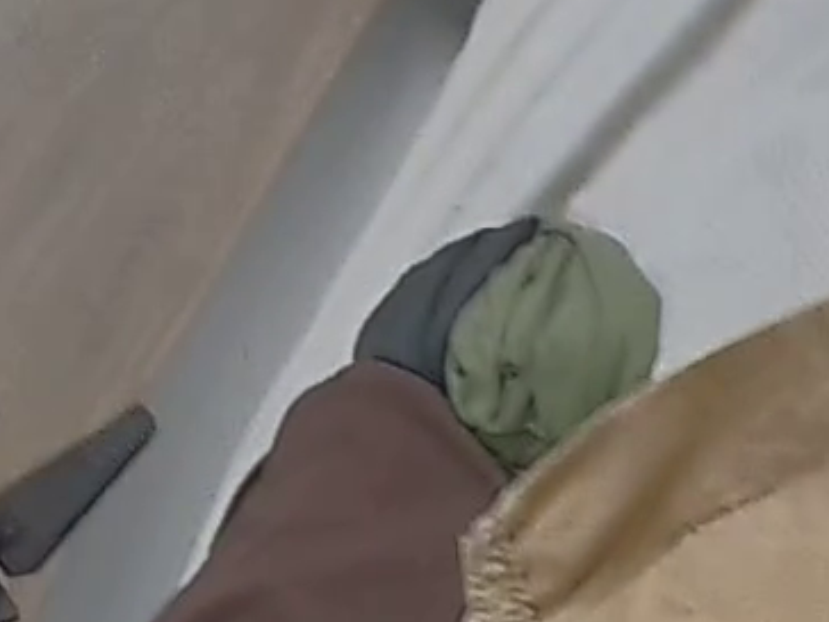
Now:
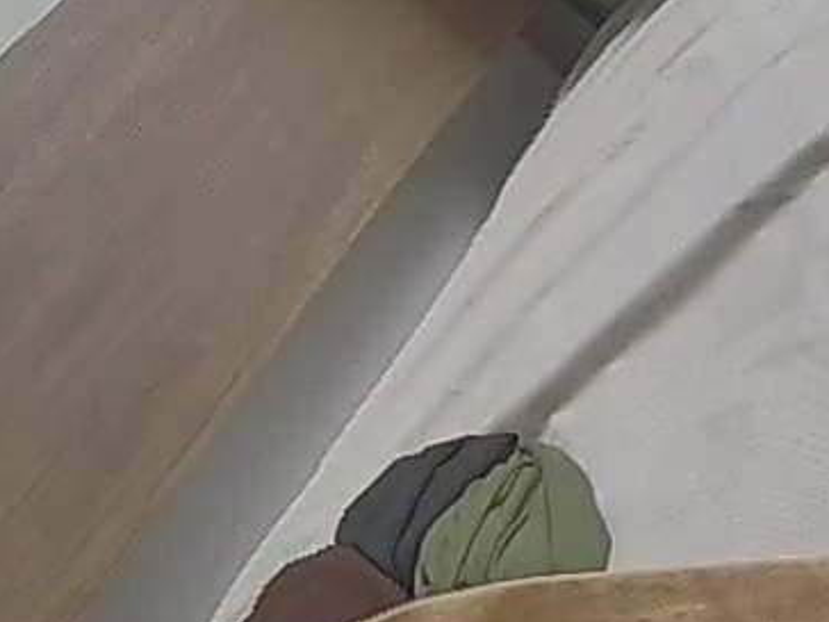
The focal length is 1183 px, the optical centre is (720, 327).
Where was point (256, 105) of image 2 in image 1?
out of view
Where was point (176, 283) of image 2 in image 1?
[147, 145]
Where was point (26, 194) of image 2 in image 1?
out of view
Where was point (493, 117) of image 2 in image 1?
out of view
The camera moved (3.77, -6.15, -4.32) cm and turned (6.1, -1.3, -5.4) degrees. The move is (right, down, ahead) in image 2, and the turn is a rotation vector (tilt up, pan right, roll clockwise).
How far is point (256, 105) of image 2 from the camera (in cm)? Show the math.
Same point in image 1: out of view, so can't triangulate
Estimated depth: about 118.0 cm
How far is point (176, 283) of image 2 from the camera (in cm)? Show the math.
Same point in image 1: (147, 145)
Lens distortion: too large to triangulate
Estimated depth: about 106.6 cm
